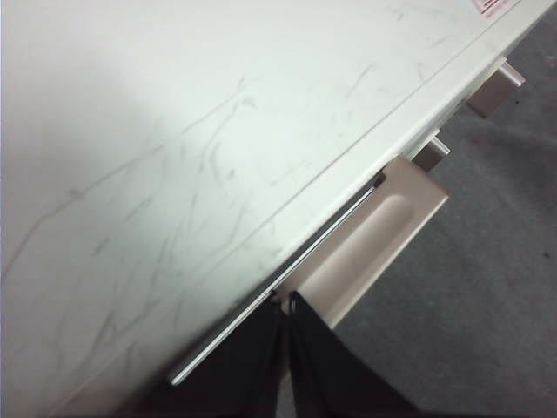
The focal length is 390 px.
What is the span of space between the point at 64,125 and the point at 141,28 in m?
0.049

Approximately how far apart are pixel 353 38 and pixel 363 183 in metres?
0.066

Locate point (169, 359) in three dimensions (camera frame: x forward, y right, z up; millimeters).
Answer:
(108, -31, -41)

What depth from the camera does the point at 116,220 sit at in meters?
0.118

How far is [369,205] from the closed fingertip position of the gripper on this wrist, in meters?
0.052

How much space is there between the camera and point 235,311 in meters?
0.115

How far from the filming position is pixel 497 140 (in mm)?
431

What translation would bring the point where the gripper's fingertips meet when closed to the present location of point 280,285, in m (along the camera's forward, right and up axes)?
(0.007, -0.002, 0.005)

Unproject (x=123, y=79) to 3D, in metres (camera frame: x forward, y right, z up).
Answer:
(0.138, -0.056, 0.045)

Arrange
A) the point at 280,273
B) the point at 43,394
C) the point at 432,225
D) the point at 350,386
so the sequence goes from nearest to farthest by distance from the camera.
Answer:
the point at 350,386
the point at 43,394
the point at 280,273
the point at 432,225

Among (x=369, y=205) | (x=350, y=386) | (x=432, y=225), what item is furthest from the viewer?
(x=432, y=225)

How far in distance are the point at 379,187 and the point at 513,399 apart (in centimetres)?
27.8

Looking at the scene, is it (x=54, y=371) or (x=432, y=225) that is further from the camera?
(x=432, y=225)

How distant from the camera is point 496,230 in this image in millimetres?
385

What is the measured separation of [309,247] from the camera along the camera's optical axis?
0.135 m

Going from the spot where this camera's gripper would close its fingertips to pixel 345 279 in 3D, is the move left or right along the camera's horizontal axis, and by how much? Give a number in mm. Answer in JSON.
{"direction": "right", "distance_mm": 20}

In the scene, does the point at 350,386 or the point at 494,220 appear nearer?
the point at 350,386

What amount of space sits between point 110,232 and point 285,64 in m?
0.089

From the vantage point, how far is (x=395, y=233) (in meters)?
0.147

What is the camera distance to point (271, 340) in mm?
94

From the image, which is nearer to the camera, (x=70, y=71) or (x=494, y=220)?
(x=70, y=71)

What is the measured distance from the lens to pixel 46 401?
9.8 centimetres

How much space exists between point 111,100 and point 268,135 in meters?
0.054

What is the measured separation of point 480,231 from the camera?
381 mm

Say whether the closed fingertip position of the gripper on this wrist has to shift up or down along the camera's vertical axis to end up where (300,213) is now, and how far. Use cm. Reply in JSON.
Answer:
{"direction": "up", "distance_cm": 2.8}

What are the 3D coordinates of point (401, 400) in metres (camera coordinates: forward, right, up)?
(0.069, 0.020, -0.033)

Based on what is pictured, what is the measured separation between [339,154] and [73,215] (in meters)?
0.088
